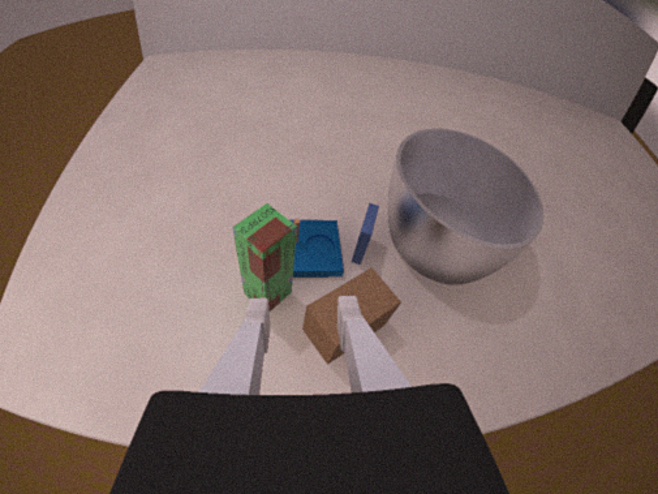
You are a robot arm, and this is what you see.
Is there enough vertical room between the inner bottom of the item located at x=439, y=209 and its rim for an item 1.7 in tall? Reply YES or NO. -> YES
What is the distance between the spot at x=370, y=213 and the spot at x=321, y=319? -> 4.6 in
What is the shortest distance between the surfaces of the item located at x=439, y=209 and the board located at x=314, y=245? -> 2.1 in
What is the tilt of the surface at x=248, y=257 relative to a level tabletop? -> 90°
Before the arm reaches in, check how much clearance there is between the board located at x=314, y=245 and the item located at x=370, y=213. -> 0.4 in
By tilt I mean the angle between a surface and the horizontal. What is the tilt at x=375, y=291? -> 0°
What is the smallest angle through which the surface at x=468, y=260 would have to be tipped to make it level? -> 85°
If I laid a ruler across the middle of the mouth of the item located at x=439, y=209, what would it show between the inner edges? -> 6.2 in
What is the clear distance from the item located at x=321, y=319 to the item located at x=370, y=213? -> 1.3 in
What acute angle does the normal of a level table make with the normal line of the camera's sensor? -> 36°
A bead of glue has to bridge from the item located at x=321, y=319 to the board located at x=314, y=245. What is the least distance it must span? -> 1.0 in
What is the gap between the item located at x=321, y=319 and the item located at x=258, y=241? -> 1.3 in
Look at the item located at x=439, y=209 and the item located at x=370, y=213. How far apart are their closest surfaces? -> 0.5 in
